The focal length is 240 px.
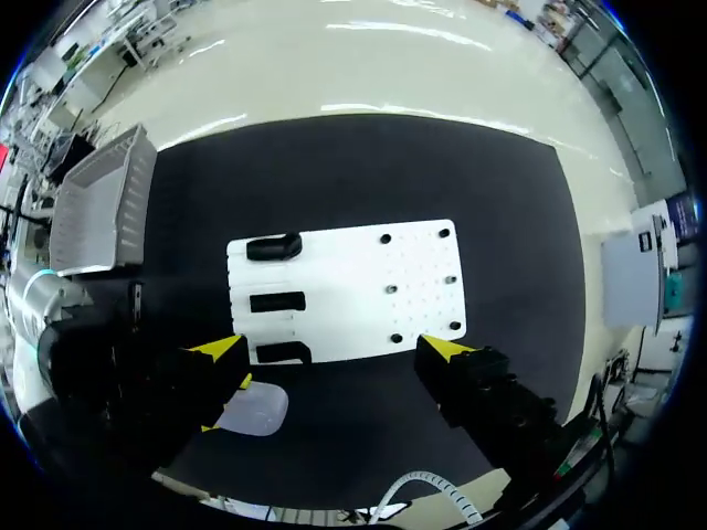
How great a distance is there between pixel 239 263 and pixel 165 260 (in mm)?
134

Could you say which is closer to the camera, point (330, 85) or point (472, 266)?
point (472, 266)

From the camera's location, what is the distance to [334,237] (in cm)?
28.0

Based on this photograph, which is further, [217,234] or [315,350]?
[217,234]

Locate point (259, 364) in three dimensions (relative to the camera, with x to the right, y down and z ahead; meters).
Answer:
(-0.102, 0.135, 0.260)

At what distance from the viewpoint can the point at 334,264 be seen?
276 mm

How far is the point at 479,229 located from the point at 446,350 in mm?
276

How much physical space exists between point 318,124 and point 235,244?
21.2cm

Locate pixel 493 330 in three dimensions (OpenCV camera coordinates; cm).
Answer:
(22.1, 10.6, 27.5)

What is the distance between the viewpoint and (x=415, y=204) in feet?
0.97

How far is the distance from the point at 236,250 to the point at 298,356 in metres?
0.15

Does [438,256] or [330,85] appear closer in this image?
[438,256]

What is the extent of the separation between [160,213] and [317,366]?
32.8 cm

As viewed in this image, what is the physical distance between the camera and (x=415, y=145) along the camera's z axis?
1.012 feet

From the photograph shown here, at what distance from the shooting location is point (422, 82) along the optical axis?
33.1 centimetres

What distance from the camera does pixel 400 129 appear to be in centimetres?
31.2

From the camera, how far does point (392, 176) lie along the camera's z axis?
0.982ft

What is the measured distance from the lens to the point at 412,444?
24.9 centimetres

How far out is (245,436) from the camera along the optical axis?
244 millimetres

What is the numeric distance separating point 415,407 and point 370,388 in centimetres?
7.6

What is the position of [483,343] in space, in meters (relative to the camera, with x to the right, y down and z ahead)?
(0.203, 0.122, 0.272)
